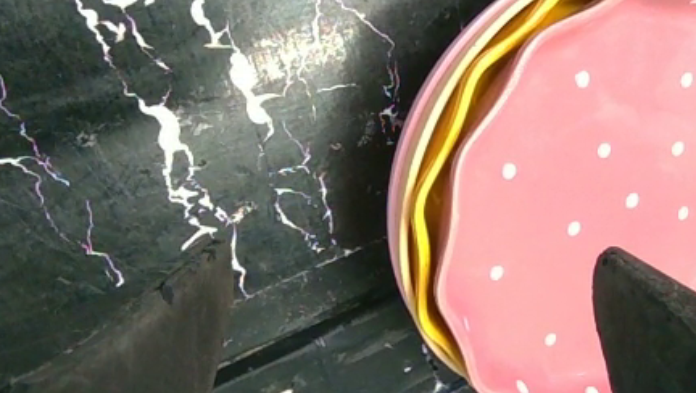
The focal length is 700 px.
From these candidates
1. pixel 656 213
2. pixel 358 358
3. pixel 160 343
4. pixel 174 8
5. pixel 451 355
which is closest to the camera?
pixel 160 343

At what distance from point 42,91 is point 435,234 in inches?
5.65

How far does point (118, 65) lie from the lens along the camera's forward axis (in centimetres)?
24.7

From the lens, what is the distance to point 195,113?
262 millimetres

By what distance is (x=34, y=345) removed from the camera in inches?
3.76

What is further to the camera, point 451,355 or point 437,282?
point 451,355

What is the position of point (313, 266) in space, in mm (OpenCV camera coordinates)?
(-14, 30, 303)

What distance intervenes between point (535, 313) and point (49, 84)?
8.10 inches

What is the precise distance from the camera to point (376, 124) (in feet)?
0.954

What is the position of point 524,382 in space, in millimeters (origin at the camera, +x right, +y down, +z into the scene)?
(76, 80, 294)

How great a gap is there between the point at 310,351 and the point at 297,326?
0.052 feet

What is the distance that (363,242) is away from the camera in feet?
1.010

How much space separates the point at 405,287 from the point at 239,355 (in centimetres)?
8.6

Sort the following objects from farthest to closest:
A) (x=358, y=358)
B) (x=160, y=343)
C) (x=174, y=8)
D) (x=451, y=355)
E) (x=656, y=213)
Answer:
(x=358, y=358) → (x=656, y=213) → (x=451, y=355) → (x=174, y=8) → (x=160, y=343)

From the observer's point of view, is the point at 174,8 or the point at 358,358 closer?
the point at 174,8

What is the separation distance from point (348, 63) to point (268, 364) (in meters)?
0.137

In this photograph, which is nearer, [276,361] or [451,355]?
[451,355]

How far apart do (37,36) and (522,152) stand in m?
0.173

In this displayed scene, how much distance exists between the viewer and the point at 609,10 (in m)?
0.252

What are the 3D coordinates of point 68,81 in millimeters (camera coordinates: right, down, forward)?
(-93, -39, 244)

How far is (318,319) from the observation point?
1.042 ft

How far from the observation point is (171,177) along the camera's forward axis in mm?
267

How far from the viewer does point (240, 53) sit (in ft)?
0.856
